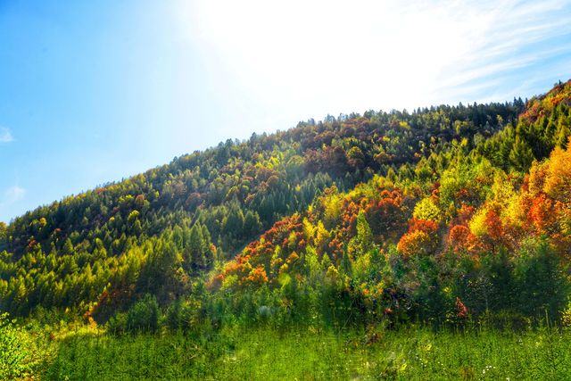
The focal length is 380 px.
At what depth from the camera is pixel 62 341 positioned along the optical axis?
121ft

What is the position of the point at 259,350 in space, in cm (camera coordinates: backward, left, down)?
(-2644, 183, 1112)

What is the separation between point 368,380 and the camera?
1545 cm

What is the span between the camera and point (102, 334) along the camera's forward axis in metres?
62.1

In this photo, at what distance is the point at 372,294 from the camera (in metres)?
33.7

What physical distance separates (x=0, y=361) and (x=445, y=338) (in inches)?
1091

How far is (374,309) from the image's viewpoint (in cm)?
3212

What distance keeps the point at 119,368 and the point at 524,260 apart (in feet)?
124

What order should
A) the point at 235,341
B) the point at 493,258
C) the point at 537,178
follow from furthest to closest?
the point at 537,178 → the point at 493,258 → the point at 235,341

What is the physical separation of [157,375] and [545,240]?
151ft

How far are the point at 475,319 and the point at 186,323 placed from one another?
35.2 m

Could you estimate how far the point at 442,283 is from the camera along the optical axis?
119 feet

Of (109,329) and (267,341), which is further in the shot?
(109,329)

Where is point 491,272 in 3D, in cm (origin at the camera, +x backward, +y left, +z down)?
(-3628, -1965, 784)

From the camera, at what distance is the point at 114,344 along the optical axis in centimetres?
3459

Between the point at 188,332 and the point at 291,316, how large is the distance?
35.8 feet

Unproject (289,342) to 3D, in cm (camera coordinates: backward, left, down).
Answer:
(-2831, -30, 1131)

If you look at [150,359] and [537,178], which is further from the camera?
[537,178]

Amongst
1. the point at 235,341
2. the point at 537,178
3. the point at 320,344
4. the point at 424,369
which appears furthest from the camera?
the point at 537,178

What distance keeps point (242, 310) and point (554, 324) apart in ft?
118

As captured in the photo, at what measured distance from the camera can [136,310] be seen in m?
68.5

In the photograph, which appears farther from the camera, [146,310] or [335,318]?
[146,310]

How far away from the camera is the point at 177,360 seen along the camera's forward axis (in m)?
24.8
